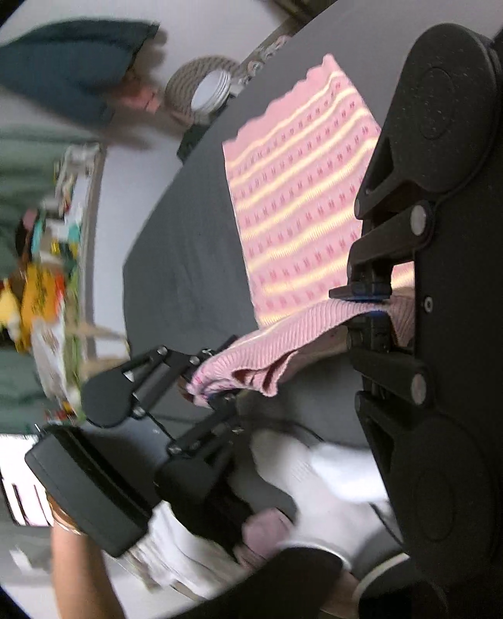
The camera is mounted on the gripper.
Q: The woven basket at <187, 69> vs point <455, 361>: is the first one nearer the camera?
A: no
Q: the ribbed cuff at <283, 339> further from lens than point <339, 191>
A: no
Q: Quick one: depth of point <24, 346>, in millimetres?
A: The camera is 869mm from point <24, 346>.
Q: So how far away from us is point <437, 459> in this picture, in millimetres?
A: Roughly 45mm from the viewpoint.
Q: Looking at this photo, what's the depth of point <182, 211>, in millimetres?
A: Estimated at 582mm.
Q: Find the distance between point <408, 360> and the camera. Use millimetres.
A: Looks like 61mm.
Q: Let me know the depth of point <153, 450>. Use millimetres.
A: About 161mm from the camera.
